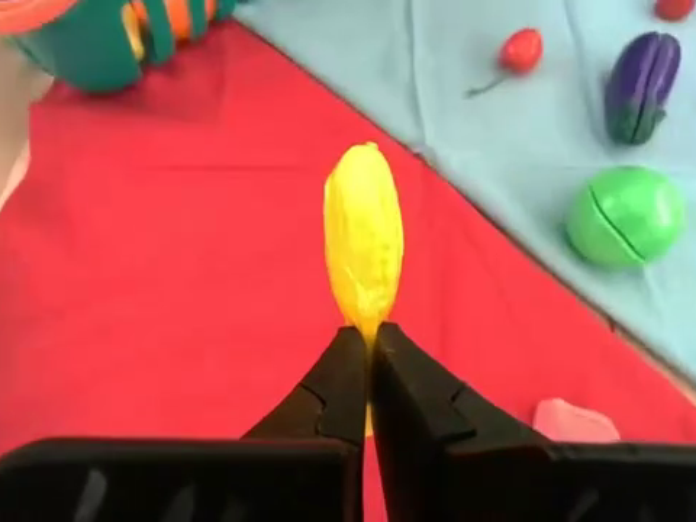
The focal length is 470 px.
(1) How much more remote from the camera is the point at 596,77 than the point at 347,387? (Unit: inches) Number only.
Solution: 9.2
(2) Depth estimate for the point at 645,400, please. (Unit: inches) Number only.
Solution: 8.3
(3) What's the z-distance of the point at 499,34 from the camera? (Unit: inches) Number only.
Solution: 12.6
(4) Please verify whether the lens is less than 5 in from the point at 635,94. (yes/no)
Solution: No
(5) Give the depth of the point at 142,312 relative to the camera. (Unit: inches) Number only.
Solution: 8.4
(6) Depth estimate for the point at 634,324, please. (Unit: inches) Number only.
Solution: 9.0
